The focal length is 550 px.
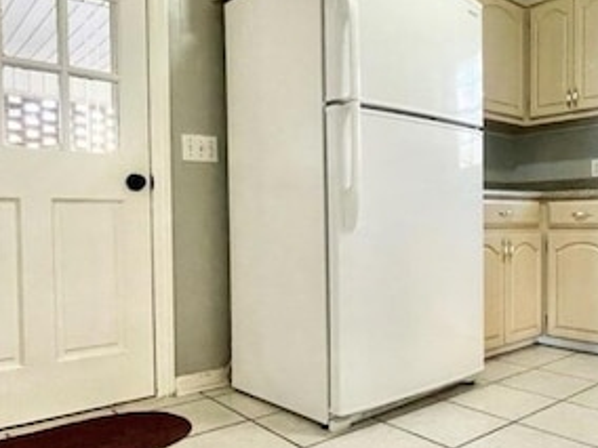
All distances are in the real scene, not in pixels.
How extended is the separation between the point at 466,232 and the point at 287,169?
2.52ft

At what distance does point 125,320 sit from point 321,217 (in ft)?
3.08

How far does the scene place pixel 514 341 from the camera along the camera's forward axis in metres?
2.74

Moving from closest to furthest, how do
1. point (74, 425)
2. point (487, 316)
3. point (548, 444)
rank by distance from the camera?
1. point (548, 444)
2. point (74, 425)
3. point (487, 316)

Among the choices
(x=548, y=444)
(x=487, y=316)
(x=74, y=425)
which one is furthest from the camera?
(x=487, y=316)

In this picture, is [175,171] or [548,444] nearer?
[548,444]

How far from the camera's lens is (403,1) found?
193 centimetres

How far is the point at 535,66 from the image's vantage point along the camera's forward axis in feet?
10.7

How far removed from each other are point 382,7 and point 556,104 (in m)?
1.81

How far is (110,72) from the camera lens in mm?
2243

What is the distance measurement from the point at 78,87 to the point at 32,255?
635mm

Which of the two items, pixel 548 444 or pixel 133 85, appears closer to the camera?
pixel 548 444

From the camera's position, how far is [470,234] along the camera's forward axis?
2.17 m

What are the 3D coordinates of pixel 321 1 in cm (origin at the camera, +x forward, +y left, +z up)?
(185, -9, 74)

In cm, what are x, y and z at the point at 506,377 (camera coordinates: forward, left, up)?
(237, -96, -71)

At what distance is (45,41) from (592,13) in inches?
109

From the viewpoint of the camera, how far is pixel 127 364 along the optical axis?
2263mm

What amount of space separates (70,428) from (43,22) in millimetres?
1433

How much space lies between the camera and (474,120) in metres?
2.19

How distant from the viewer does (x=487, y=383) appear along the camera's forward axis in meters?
2.30

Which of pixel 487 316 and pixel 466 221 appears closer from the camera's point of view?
pixel 466 221

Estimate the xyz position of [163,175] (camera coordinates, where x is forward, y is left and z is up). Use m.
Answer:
(2.32, 0.51, 0.19)

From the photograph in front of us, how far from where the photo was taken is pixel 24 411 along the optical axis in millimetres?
2072
